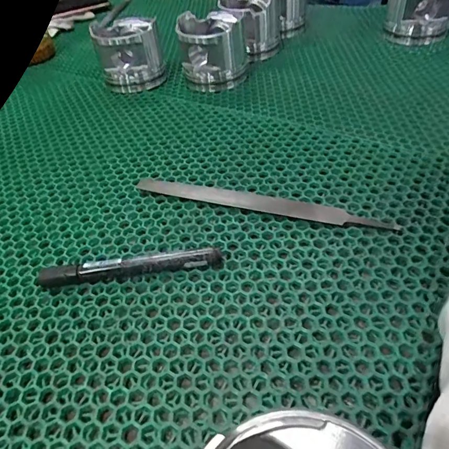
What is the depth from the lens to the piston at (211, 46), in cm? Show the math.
Opposite edges: (214, 11), (214, 92)
Physical size parallel to the image plane ~ 11.6 cm
Apparent size = 92 - 11 = 81 px
Focal length ~ 370 px
Distance from the camera = focal length * physical size / apparent size = 370 * 11.6 / 81 = 53.0 cm
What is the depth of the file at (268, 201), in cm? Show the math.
Opposite edges: (138, 183), (401, 228)
Physical size parallel to the image plane ~ 24.6 cm
Apparent size = sqrt((401 - 138)**2 + (228 - 183)**2) = 267 px
Distance from the camera = focal length * physical size / apparent size = 370 * 24.6 / 267 = 34.1 cm
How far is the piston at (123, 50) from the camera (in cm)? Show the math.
Opposite edges: (120, 18), (136, 92)
Physical size parallel to the image plane ~ 11.1 cm
Apparent size = sqrt((136 - 120)**2 + (92 - 18)**2) = 76 px
Distance from the camera = focal length * physical size / apparent size = 370 * 11.1 / 76 = 54.0 cm
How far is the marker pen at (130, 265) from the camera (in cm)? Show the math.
Opposite edges: (37, 279), (222, 255)
Physical size parallel to the image plane ~ 14.9 cm
Apparent size = sqrt((222 - 37)**2 + (279 - 255)**2) = 187 px
Distance from the camera = focal length * physical size / apparent size = 370 * 14.9 / 187 = 29.5 cm
